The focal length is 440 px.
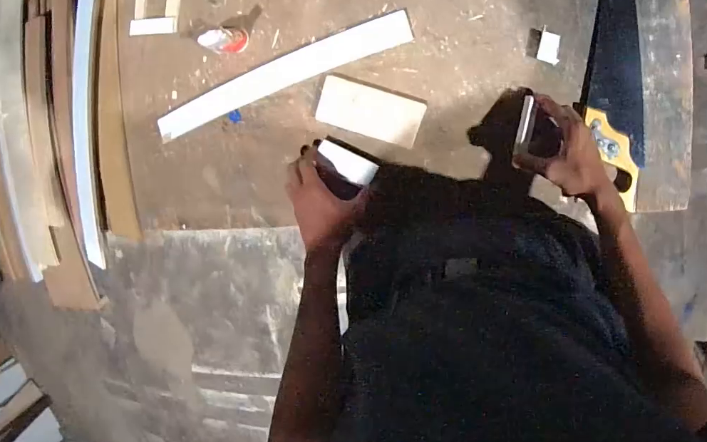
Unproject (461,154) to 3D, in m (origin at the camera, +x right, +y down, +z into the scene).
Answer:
(0.153, -0.095, 0.608)

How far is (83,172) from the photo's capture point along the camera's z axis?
2.454 feet

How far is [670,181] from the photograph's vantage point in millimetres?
525

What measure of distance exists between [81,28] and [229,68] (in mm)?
333

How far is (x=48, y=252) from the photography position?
2.707 ft

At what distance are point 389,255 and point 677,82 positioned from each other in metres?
0.48

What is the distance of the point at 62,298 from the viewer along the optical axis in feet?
2.88

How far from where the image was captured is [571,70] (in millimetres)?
520

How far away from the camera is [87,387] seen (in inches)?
76.91

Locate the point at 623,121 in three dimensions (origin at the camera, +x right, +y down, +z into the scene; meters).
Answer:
(0.365, -0.138, 0.513)

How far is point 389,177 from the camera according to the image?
63.2cm

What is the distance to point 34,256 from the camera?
818mm

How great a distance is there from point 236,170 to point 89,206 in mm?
350

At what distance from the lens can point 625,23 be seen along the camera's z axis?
1.549ft

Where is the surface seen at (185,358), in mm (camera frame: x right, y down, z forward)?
(-768, 600, 1800)

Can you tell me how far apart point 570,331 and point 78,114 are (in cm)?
86.6

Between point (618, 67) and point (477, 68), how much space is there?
0.654 feet
